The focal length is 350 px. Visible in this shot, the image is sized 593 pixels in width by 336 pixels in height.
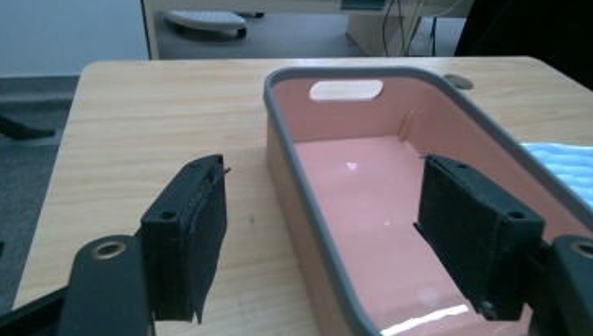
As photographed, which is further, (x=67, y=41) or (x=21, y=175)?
(x=67, y=41)

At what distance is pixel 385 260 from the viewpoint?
0.298m

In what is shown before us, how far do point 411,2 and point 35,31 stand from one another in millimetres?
1482

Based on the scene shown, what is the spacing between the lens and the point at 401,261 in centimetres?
29.9

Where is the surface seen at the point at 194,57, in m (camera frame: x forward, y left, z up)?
(1.683, 0.493, 0.532)

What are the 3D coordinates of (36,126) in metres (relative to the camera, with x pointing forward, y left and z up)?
(1.234, 0.935, 0.149)

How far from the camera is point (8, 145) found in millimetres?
1177

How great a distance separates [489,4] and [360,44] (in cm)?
73.4

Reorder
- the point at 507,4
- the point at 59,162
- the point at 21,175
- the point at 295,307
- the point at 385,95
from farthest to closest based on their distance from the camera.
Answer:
the point at 507,4 > the point at 21,175 > the point at 385,95 > the point at 59,162 > the point at 295,307

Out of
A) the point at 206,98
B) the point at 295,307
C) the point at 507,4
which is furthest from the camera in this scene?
the point at 507,4

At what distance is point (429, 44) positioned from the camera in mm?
1935

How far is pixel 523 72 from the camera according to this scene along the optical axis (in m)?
0.638

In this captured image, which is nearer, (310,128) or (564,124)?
(310,128)

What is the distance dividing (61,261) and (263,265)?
15.1cm

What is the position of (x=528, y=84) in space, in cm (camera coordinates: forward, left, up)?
(60.2, -39.2, 14.2)

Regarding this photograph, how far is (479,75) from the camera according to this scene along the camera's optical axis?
0.601 m

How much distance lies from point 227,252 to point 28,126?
52.19 inches

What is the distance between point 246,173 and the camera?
0.353 meters

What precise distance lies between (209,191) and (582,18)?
1548mm

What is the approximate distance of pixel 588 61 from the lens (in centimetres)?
117.9

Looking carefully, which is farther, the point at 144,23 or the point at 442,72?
the point at 144,23

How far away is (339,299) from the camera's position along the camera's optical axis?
0.190m

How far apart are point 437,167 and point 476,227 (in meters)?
0.020
